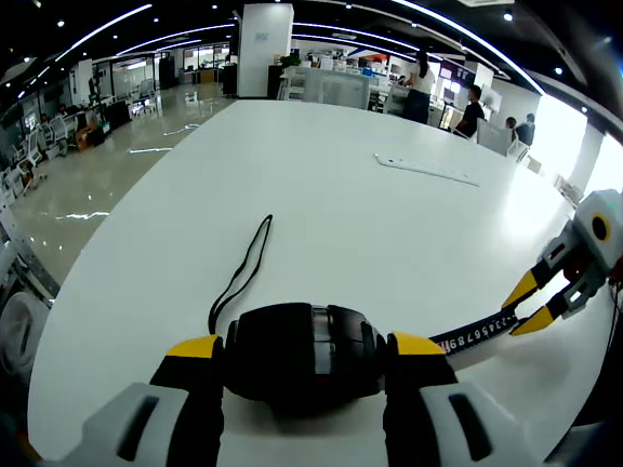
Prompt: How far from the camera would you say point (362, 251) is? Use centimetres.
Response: 25.0 cm.

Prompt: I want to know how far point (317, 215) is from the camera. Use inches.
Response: 11.4 in.

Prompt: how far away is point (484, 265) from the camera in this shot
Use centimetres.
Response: 25.3 cm.

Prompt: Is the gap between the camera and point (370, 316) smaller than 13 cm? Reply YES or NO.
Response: NO.

